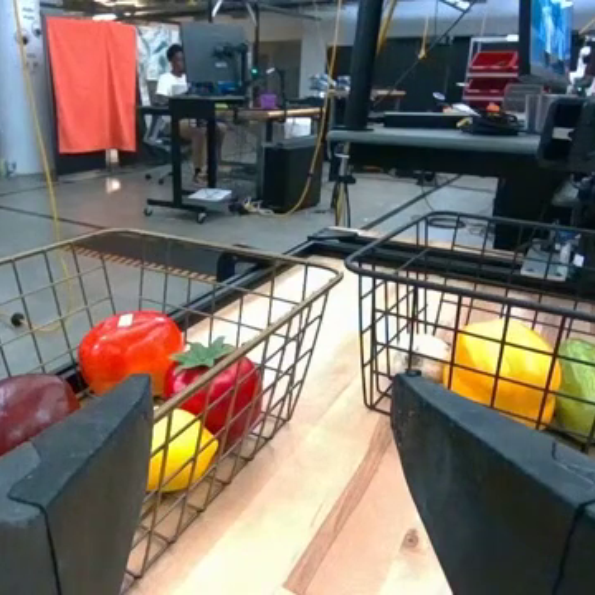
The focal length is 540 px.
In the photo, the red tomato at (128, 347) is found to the left of the gripper.
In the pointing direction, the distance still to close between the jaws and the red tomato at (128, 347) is 264 mm.
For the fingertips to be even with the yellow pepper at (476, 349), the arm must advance 258 mm.
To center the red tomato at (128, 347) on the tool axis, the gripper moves 84 mm to the left and 111 mm down.
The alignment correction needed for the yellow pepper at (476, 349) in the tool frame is 172 mm to the right and 110 mm down.
